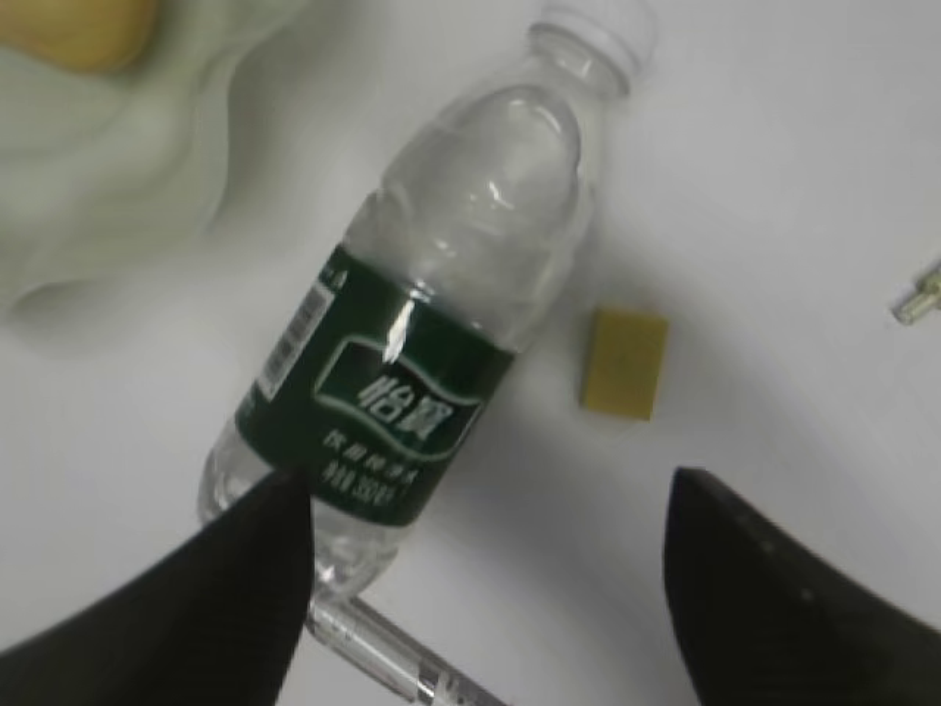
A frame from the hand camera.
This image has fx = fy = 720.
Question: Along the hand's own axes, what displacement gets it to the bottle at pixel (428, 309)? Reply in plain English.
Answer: Relative to the jaws and in their own frame, the bottle at pixel (428, 309) is 0.013 m to the left, 0.013 m up and 0.066 m forward.

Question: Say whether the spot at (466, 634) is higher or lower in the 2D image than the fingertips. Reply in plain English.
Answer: In the 2D image, the spot at (466, 634) appears lower than the fingertips.

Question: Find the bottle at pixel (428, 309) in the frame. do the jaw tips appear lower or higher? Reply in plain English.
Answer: The jaw tips are lower in the frame.

